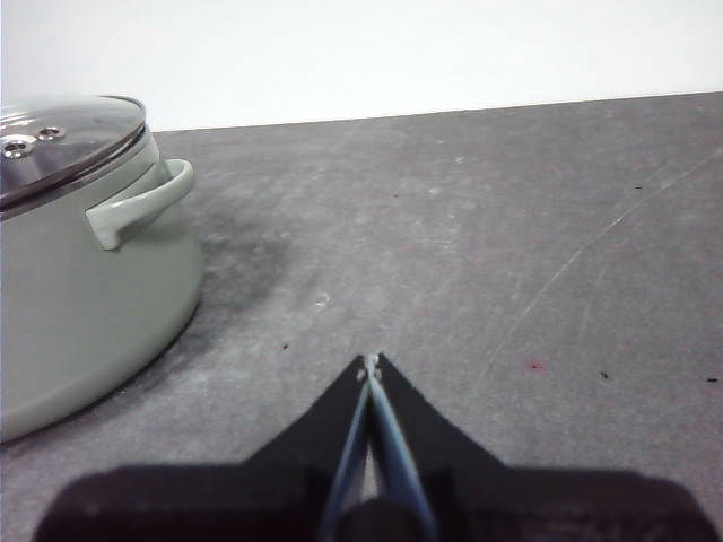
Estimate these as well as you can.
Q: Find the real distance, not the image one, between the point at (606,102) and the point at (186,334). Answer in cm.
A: Around 60.4cm.
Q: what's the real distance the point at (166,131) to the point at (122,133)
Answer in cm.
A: 62.0cm
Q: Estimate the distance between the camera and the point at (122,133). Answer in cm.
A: 30.3cm or so.
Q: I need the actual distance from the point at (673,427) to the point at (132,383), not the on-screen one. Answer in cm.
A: That's roughly 31.3cm.
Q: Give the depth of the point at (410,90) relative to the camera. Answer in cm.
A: It's 74.1cm away.
